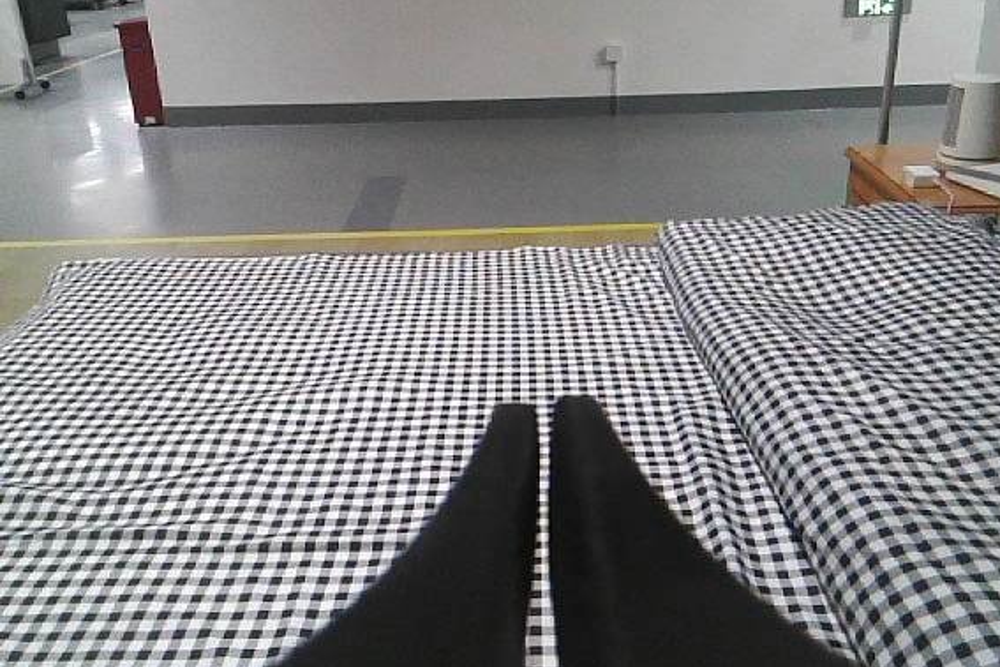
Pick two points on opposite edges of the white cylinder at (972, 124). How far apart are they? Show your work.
True span ≈ 17.7 cm
Opposite edges: (969, 159), (977, 72)
Span in the image = sqrt((977 - 969)^2 + (159 - 72)^2) = 87 px
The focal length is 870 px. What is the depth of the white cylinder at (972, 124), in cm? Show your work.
Distance = focal length * true span / span in the image = 870 * 17.7 / 87 = 177.0 cm
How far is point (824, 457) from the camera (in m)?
0.79
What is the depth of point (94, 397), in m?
1.07
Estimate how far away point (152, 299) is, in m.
1.35
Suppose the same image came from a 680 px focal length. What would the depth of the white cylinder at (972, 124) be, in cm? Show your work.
Distance = focal length * true span / span in the image = 680 * 17.7 / 87 = 138.3 cm
